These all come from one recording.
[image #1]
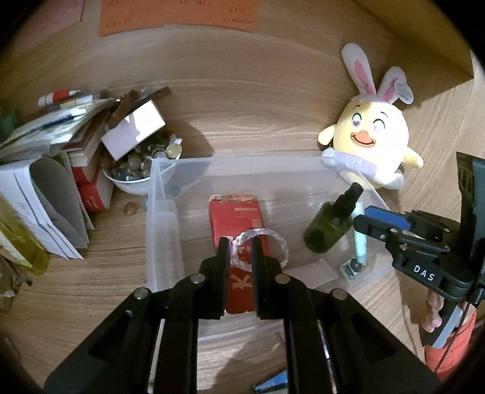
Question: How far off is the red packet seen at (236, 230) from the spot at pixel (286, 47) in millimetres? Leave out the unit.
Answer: 271

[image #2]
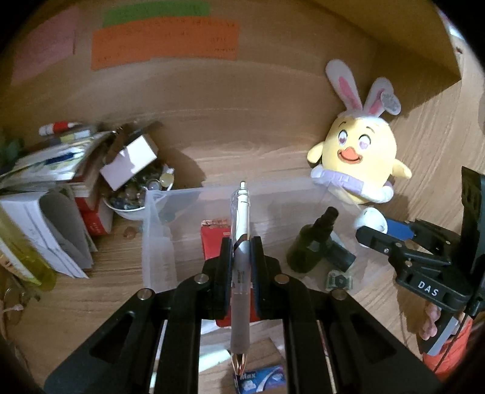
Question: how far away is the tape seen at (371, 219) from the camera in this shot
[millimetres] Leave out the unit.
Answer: 168

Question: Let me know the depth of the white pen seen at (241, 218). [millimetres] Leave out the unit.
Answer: 137

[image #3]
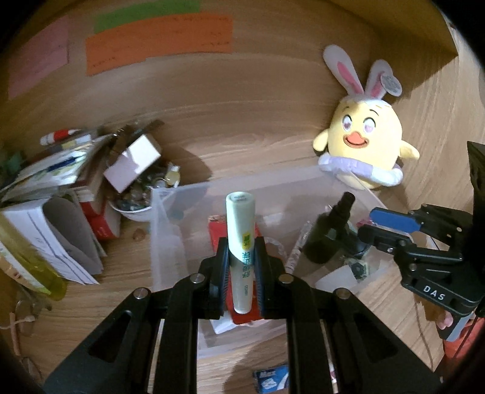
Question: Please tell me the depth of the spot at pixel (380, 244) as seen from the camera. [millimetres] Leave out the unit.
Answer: 126

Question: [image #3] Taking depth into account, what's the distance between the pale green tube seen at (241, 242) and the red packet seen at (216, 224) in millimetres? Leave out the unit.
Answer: 117

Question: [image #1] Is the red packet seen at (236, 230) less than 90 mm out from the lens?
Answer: no

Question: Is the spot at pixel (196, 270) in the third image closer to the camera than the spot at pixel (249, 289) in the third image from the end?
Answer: no

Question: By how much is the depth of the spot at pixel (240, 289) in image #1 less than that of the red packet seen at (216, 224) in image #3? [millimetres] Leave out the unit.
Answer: 66

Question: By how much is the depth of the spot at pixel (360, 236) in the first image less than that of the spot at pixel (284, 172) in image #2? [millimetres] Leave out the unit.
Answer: 223

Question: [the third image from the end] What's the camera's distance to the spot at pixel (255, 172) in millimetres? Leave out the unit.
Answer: 210

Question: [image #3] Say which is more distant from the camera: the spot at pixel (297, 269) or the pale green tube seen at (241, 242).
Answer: spot at pixel (297, 269)

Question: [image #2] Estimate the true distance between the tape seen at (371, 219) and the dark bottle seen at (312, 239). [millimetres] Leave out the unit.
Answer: 73

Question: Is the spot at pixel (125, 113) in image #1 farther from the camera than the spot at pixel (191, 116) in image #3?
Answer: no

